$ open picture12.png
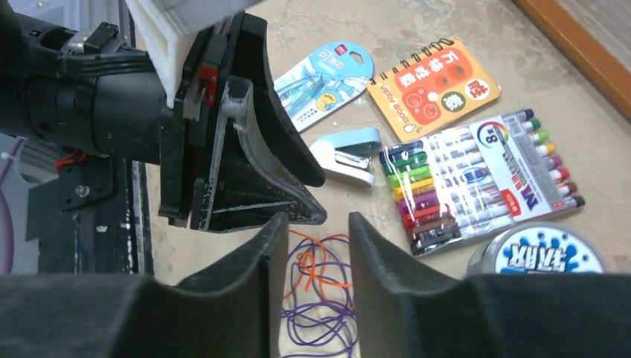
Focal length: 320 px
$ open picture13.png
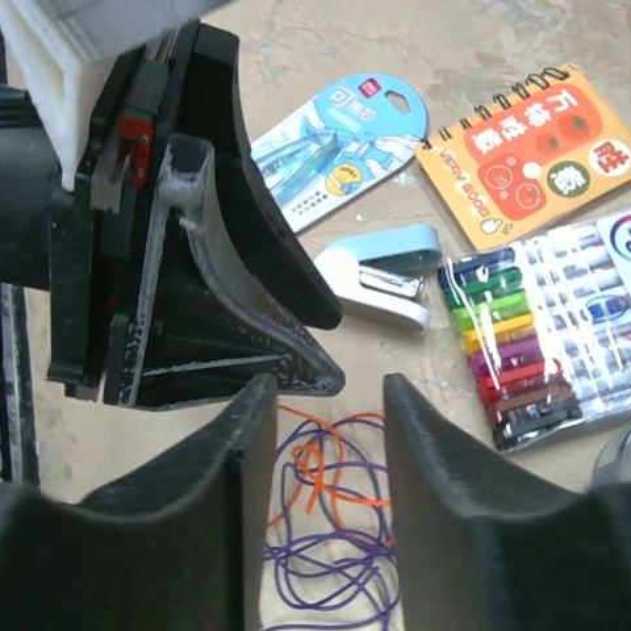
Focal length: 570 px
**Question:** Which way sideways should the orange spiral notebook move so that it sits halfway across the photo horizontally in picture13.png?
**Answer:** left

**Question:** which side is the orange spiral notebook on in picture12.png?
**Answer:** right

